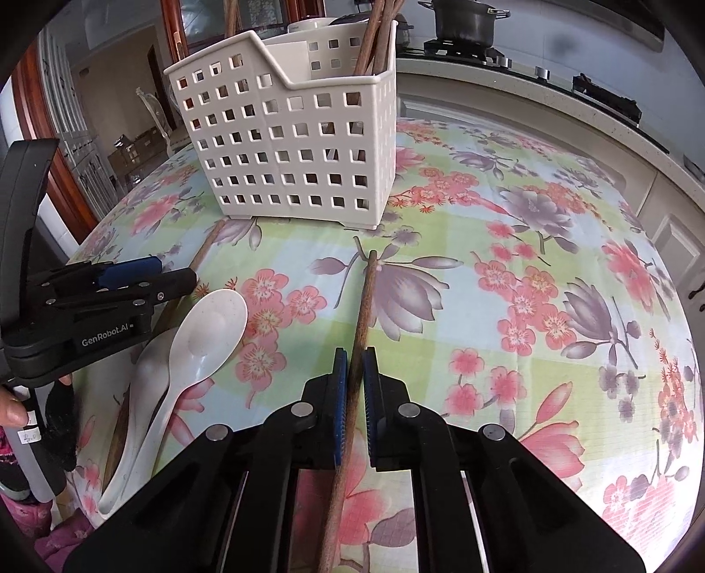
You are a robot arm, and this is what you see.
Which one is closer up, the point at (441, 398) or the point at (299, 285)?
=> The point at (441, 398).
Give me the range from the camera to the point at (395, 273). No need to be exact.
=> 17 centimeters.
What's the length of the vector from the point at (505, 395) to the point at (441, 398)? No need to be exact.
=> 3 centimeters.
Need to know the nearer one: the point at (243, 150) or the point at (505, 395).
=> The point at (505, 395).
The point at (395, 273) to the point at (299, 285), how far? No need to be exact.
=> 6 centimeters.
